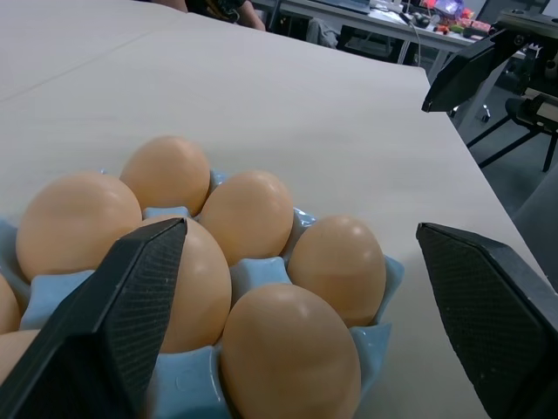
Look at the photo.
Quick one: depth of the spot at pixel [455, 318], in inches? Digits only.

3.2

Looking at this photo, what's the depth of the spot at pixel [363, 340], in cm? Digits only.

11.2

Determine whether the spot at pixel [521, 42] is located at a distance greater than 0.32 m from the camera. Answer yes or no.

No

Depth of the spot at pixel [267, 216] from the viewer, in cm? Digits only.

14.1

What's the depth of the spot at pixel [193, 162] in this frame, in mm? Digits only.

157

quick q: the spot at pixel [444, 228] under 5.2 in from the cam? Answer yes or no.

Yes

